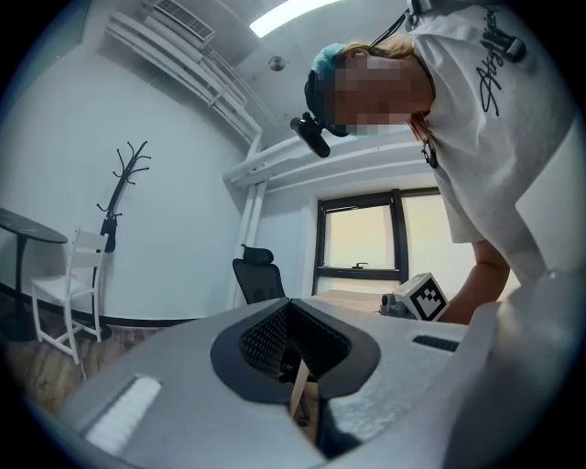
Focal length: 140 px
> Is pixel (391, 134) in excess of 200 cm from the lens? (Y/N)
N
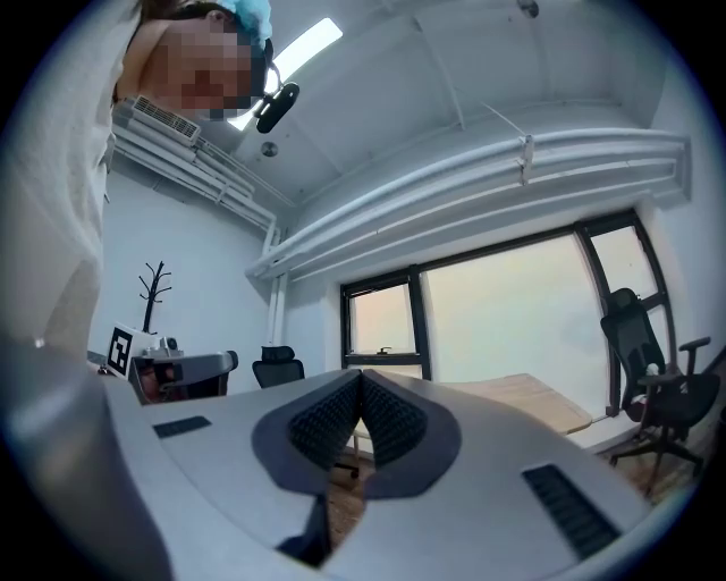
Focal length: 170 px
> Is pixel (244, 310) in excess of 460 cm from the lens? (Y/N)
N
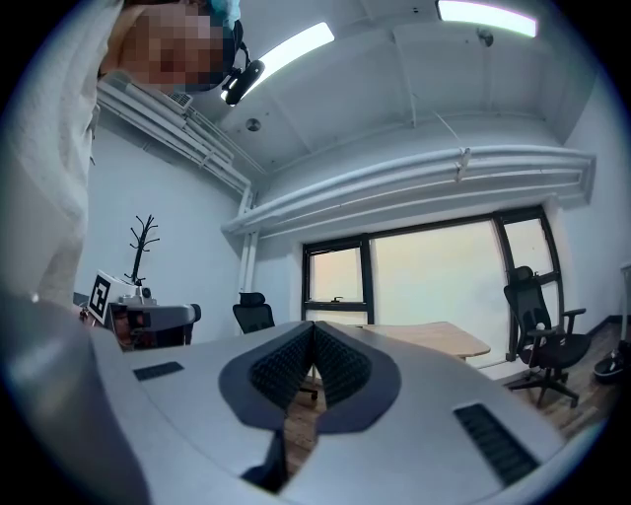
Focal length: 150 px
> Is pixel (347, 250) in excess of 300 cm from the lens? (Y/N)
N
